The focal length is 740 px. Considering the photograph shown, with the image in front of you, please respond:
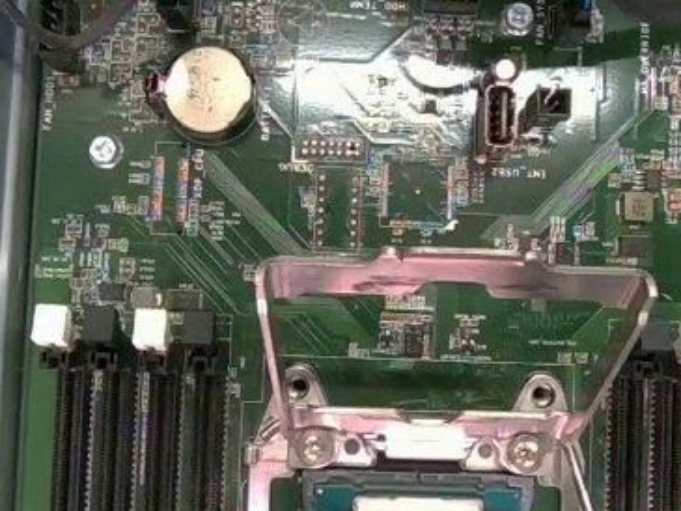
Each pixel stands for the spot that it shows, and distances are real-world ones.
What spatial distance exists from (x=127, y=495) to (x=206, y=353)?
3.7 centimetres

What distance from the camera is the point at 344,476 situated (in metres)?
0.163

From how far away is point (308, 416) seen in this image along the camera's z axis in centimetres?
16.4

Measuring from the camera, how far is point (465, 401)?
16.8cm

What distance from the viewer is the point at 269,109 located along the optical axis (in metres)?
0.175

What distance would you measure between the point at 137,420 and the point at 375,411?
0.176 ft

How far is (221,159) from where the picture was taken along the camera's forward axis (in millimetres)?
175

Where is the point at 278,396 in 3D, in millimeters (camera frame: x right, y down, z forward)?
(-14, 32, 166)

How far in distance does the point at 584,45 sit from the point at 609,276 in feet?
0.182

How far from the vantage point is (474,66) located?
17.5 cm

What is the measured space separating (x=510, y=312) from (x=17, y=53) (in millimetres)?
126

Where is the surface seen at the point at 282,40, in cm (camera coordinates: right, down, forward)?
(-1.3, -5.1, 17.7)

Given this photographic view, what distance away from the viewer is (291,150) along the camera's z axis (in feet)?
0.572

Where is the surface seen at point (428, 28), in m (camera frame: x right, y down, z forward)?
(0.021, -0.054, 0.176)

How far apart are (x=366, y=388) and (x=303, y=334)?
19 mm

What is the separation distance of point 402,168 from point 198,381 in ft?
0.221

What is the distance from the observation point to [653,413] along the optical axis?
0.163m

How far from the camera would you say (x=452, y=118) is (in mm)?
174
